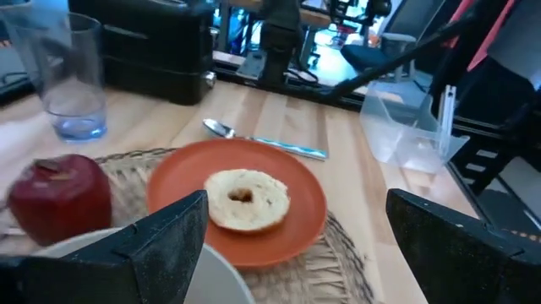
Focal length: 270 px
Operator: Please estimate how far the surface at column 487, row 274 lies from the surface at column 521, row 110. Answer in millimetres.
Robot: 792
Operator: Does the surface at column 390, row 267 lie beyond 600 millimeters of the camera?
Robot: No
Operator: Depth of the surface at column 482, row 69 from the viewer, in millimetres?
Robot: 2763
